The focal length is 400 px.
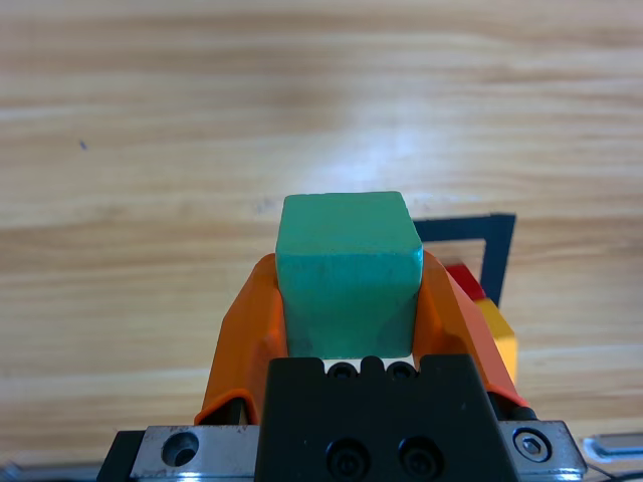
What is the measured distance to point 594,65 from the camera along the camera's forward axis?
238 millimetres

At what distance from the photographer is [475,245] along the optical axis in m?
0.292

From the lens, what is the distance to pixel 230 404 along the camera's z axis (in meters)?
0.084

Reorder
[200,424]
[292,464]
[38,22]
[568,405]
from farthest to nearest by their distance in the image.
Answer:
[568,405] > [38,22] > [200,424] > [292,464]

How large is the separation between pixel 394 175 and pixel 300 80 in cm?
8.6

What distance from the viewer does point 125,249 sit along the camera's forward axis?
0.940 ft

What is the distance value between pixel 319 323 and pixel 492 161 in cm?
19.9

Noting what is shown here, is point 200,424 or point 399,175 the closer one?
point 200,424

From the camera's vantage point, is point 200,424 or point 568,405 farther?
point 568,405

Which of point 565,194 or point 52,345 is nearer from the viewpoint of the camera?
point 565,194

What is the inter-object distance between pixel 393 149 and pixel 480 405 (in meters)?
0.211

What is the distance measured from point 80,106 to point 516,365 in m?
0.388

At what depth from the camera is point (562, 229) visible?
0.943 ft

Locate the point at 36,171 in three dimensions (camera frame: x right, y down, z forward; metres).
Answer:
(-0.189, -0.049, 0.260)

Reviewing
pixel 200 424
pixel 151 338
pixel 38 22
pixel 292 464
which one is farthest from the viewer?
pixel 151 338

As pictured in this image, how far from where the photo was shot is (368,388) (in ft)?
0.240

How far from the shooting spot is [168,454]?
7.4cm

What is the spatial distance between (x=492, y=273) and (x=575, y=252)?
0.063 meters

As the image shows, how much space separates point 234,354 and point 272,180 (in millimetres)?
186

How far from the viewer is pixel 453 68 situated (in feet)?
0.780

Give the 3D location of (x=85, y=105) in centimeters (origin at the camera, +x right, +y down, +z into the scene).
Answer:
(-14.5, -8.6, 24.3)

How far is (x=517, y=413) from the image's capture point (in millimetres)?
82

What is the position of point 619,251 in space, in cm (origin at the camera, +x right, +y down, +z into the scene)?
(22.7, 0.6, 29.7)
